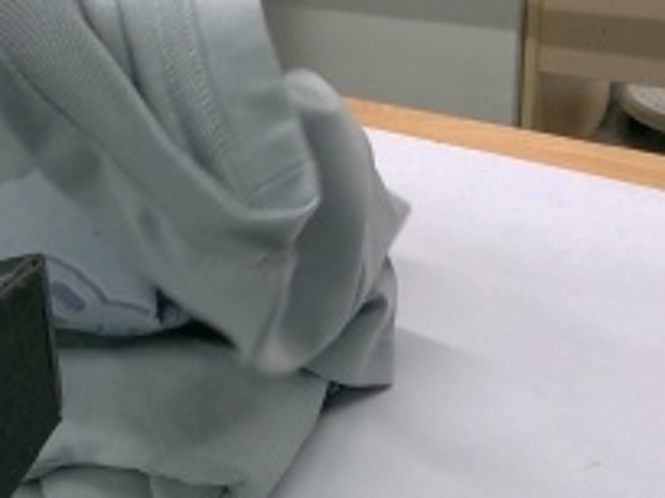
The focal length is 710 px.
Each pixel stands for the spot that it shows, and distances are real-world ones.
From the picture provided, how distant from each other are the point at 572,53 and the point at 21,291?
5.020 feet

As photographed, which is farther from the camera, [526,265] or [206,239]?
[526,265]

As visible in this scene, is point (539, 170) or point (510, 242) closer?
point (510, 242)

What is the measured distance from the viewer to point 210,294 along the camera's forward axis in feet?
0.64

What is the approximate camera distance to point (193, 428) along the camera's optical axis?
9.04 inches

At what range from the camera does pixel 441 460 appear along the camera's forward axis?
252mm

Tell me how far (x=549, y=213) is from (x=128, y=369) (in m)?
0.26

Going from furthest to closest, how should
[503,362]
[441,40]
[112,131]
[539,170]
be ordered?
[441,40]
[539,170]
[503,362]
[112,131]

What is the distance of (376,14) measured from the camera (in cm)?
157.9

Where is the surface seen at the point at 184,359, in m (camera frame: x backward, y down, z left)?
(-0.239, 0.037, 0.050)

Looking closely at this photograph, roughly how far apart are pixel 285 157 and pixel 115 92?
1.82 inches

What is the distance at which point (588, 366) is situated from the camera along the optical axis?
28.8cm

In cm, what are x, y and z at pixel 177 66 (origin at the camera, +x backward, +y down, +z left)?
(-17.9, -4.7, 3.9)

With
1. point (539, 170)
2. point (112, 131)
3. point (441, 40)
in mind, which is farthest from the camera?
point (441, 40)

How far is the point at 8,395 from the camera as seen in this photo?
7.7 centimetres

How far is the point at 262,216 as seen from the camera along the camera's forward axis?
18.7 centimetres

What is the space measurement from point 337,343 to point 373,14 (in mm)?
1435

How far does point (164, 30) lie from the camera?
0.586 ft

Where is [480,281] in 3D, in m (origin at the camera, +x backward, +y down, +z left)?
(-0.345, 0.016, -0.072)

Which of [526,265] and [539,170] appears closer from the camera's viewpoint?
[526,265]

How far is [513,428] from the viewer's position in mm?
263

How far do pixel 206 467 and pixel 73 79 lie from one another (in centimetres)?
12.4

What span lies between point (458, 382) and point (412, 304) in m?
0.06
